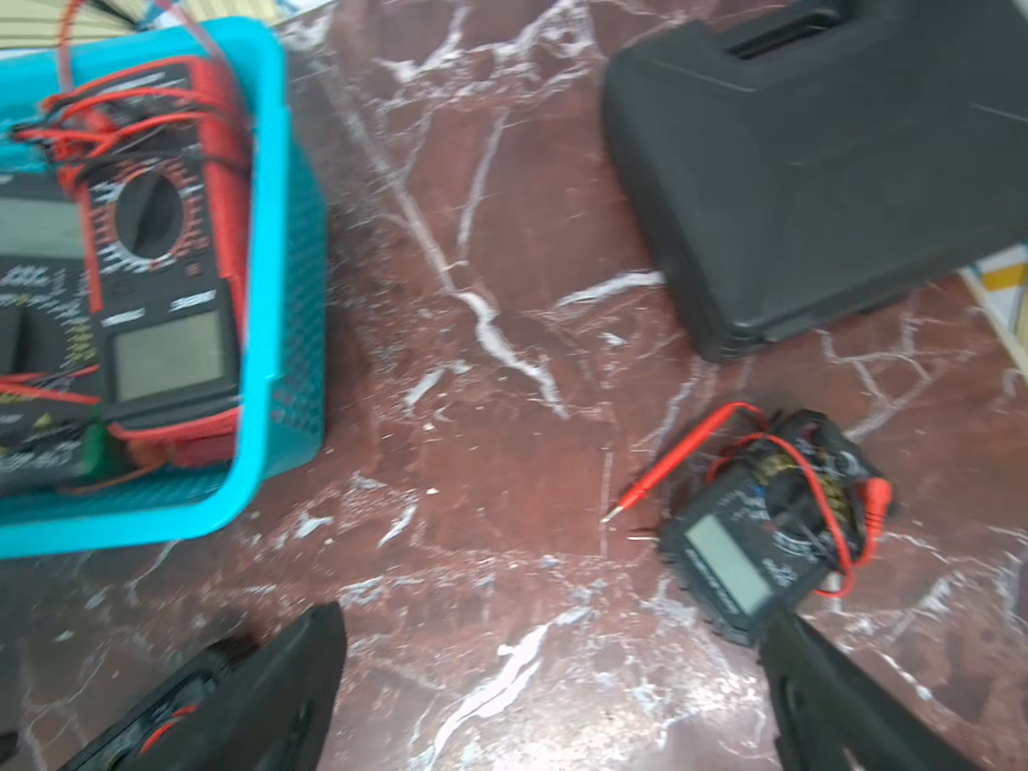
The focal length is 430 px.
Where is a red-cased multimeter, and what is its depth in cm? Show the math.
Pixel: (164, 194)
Edge pixels: (158, 61), (165, 440)
Size in the image = sqrt((165 - 158)**2 + (440 - 61)**2) = 379 px
Actual size ~ 18.9 cm
Depth = focal length * actual size / size in the image = 430 * 18.9 / 379 = 21.4 cm
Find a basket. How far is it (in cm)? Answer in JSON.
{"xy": [177, 504], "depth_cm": 19.5}
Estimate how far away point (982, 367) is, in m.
0.27
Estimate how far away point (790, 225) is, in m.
0.23
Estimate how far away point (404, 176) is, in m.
0.34
